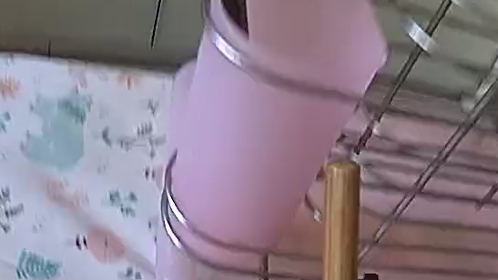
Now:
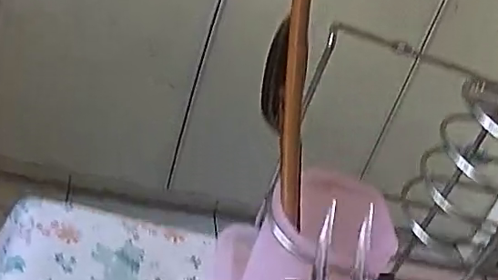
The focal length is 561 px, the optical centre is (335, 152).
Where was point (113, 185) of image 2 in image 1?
[94, 47]
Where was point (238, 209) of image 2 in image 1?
hidden
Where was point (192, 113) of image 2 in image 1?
out of view
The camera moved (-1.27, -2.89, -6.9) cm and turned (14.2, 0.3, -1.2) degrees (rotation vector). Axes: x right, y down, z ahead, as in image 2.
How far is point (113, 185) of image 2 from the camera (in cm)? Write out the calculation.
Match in image 1: (94, 47)
Lens distortion: too large to triangulate
Depth: about 108.2 cm
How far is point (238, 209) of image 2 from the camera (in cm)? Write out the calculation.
Match in image 1: hidden, so can't triangulate
Depth: about 119.4 cm
